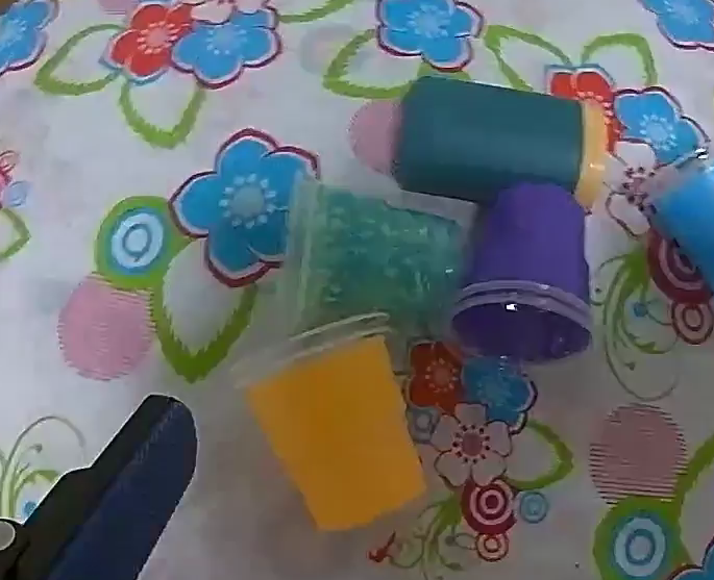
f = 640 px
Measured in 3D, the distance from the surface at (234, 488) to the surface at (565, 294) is 18.3 cm.
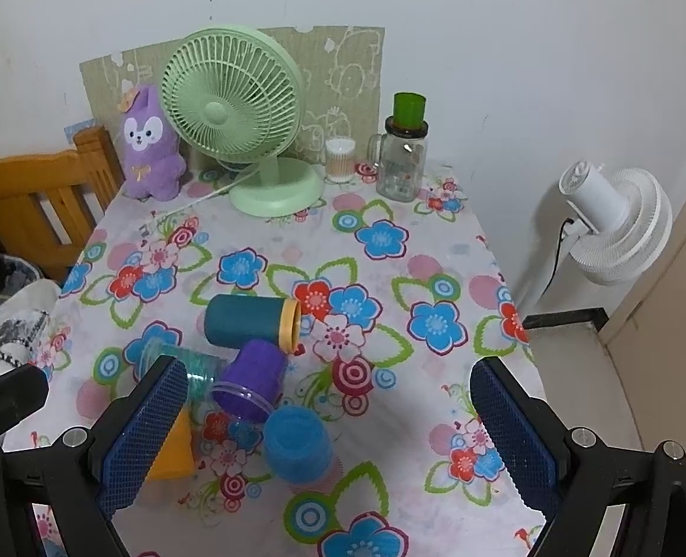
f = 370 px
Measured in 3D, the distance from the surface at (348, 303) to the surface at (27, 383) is 41.2 cm.
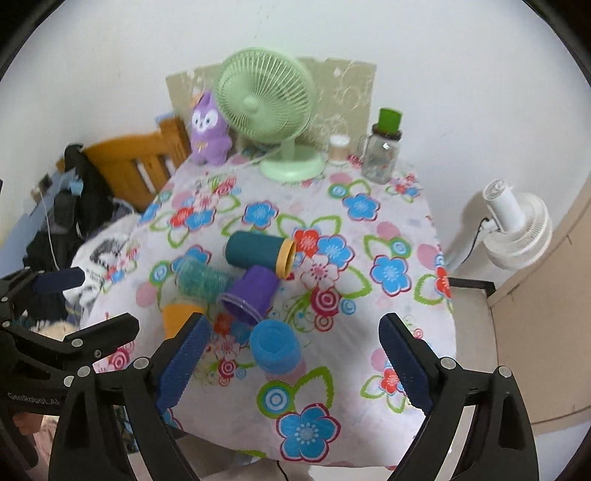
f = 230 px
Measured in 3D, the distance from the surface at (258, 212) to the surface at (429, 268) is 37.0 cm.
